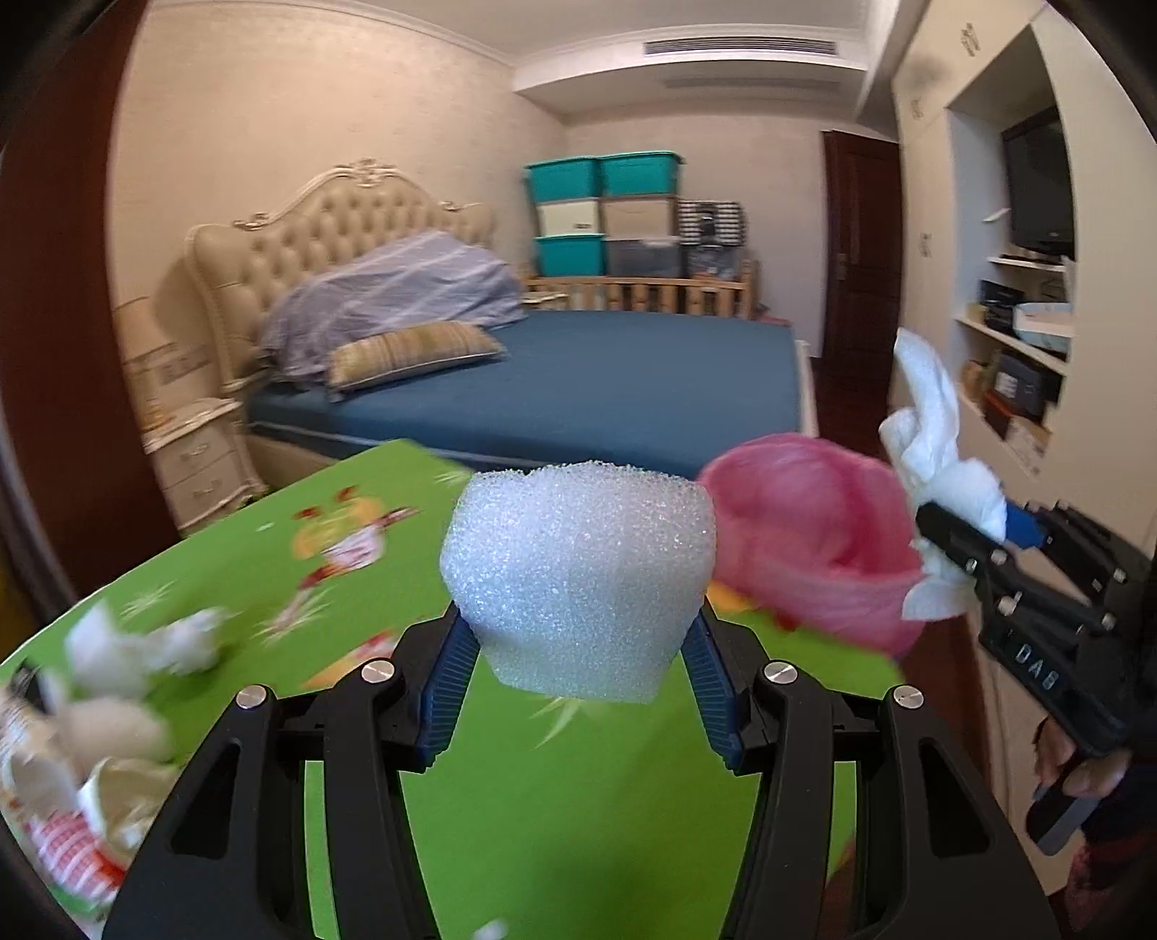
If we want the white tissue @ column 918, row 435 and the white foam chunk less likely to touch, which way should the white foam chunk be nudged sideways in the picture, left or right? Left
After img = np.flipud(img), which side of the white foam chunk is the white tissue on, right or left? Right
